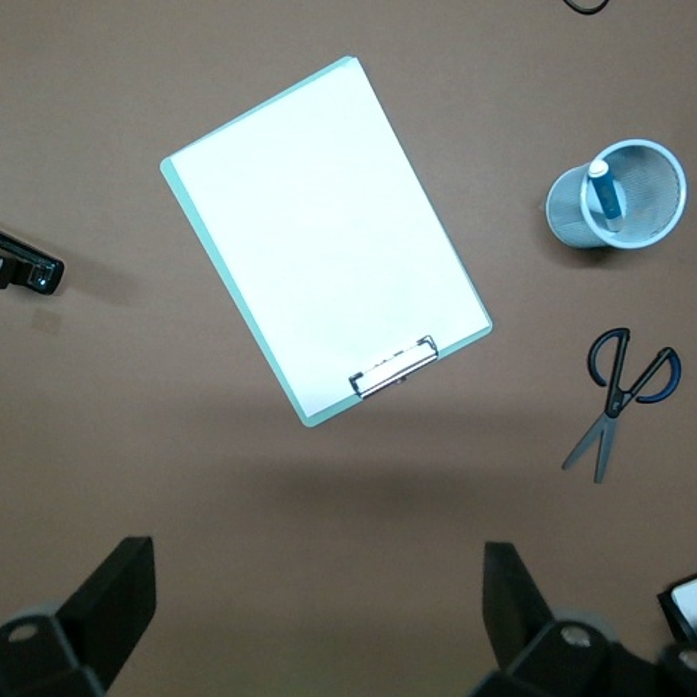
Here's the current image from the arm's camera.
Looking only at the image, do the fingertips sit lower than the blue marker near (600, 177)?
yes

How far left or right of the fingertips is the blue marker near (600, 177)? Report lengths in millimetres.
212 millimetres right

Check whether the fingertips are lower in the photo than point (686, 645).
no

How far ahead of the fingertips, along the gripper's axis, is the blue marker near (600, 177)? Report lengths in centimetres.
around 31.8 centimetres

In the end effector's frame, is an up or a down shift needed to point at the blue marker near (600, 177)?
up

